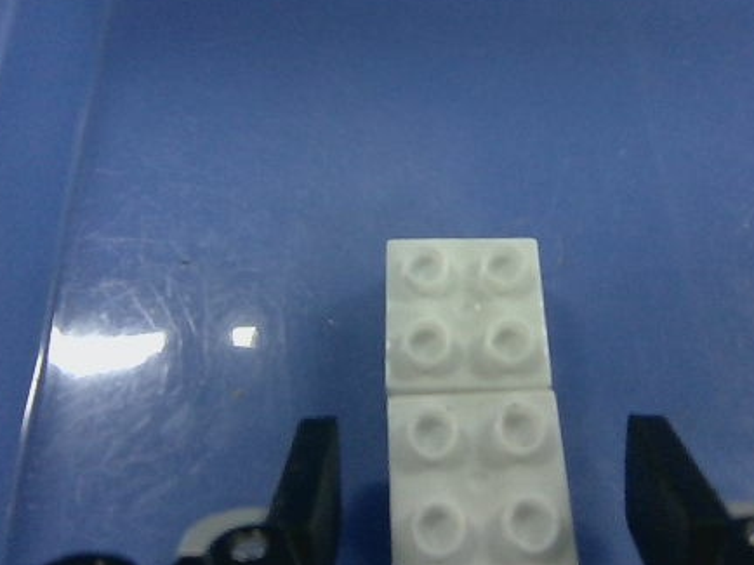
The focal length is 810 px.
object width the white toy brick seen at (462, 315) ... 1.3 inches.
